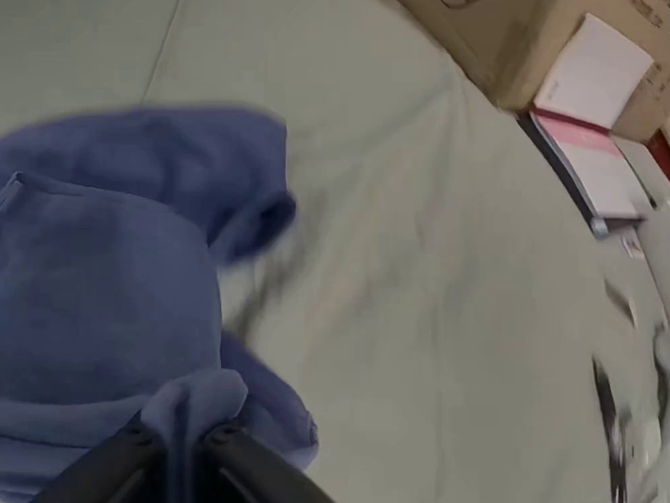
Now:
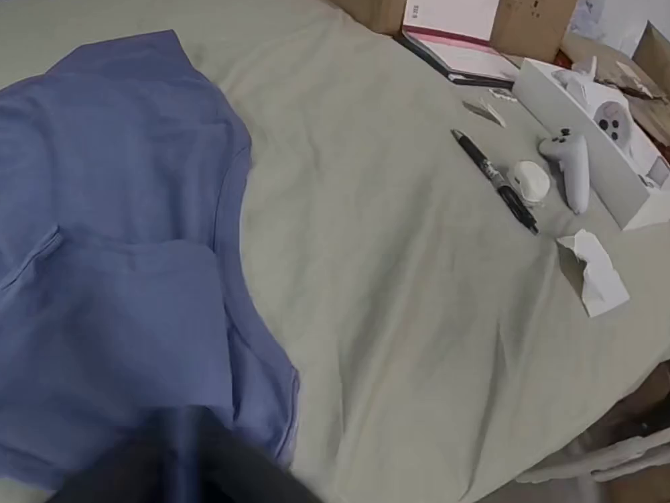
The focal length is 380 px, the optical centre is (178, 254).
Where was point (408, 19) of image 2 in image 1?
[542, 99]
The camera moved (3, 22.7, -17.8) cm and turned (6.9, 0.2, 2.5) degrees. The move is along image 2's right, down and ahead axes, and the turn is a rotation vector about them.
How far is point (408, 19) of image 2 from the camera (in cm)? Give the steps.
In image 1: (542, 99)
Lens distortion: too large to triangulate
Depth: about 48.0 cm
